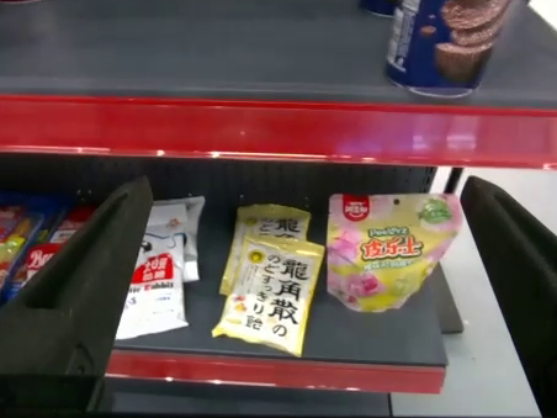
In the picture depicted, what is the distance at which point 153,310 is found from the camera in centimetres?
61.1

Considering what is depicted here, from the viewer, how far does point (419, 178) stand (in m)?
0.70

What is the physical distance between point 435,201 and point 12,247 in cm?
67.5

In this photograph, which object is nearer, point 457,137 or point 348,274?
point 457,137

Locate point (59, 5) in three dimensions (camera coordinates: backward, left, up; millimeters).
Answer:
(-419, 226, 211)

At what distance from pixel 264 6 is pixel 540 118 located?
0.27 metres

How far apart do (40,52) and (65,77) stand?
0.206 feet

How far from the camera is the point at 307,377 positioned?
597 mm

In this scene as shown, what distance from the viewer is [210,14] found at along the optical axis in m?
0.39

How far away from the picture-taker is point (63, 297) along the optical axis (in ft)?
0.28

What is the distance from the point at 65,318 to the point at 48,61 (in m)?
0.30

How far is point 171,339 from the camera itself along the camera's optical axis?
596mm

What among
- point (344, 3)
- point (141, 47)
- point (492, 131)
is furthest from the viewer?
point (344, 3)

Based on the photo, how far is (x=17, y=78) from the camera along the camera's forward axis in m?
0.28

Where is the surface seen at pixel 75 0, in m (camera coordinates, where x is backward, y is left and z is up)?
(-0.432, 0.216, 0.223)

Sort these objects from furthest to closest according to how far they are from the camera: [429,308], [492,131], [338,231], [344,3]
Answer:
[429,308]
[338,231]
[344,3]
[492,131]

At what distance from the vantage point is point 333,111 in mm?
269

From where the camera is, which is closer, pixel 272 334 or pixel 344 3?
pixel 344 3

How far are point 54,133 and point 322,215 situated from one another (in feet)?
1.75

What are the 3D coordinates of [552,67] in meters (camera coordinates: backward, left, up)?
(-0.293, -0.197, 0.102)

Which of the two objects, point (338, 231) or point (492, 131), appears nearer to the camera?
point (492, 131)

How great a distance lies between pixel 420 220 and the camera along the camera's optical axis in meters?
0.53

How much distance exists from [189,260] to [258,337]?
0.586 ft
